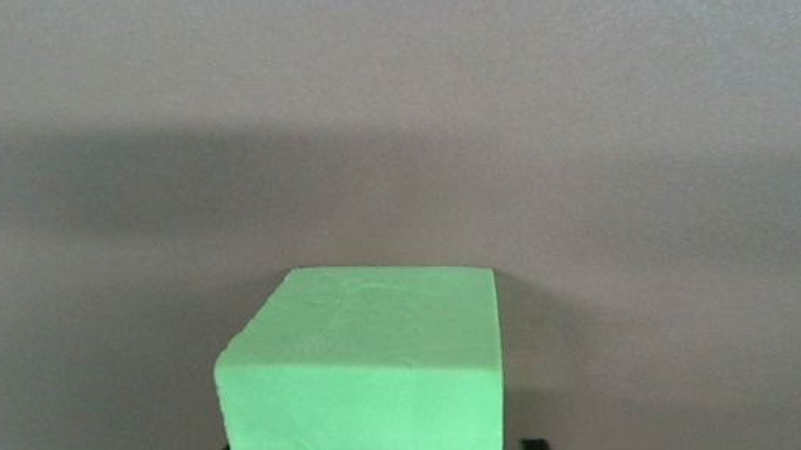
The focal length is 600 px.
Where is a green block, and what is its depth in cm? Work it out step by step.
Pixel: (365, 427)
Edges: (227, 436), (503, 434)
Size in pixels = sqrt((503 - 227)**2 + (436 - 434)**2) = 276 px
True size ~ 6.0 cm
Distance = focal length * true size / size in pixels = 600 * 6.0 / 276 = 13.0 cm
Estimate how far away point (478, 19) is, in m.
0.156
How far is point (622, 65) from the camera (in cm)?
15.6
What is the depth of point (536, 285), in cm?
17.6
